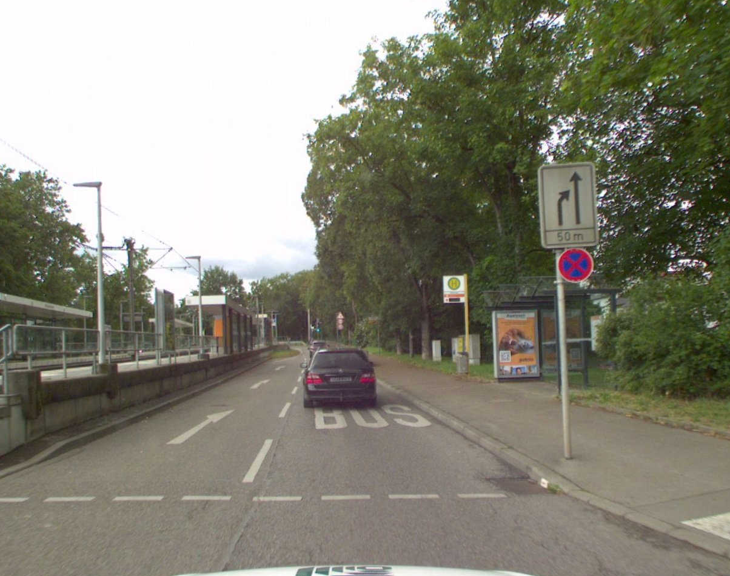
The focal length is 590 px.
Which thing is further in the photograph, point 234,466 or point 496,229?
point 496,229

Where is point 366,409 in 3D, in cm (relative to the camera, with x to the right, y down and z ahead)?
(1, 285, 1362)

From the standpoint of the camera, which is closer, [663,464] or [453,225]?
[663,464]

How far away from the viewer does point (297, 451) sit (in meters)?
8.36

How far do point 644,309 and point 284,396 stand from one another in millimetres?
10048

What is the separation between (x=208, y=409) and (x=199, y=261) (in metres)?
10.1

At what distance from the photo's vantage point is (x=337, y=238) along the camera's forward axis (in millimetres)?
30513

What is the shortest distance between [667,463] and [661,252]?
13096 millimetres

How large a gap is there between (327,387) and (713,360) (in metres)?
7.49

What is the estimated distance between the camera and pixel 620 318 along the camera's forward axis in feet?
41.5

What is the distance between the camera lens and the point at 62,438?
28.7 ft

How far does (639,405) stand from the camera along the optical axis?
35.3 feet

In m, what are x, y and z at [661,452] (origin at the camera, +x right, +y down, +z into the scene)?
(3.58, 2.00, 7.18)

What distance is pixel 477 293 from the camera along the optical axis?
2283 cm

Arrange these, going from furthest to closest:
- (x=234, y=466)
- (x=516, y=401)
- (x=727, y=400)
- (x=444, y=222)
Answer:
(x=444, y=222), (x=516, y=401), (x=727, y=400), (x=234, y=466)

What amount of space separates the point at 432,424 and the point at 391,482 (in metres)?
4.69

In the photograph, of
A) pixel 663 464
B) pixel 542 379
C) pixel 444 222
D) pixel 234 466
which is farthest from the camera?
pixel 444 222

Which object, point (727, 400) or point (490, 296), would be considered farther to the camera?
point (490, 296)

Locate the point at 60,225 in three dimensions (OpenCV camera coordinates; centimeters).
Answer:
(-2749, -546, 5235)

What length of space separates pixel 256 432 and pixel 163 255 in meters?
24.1

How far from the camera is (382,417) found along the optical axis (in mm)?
12321

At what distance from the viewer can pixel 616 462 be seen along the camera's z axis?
6823 mm

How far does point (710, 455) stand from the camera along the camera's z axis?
697cm
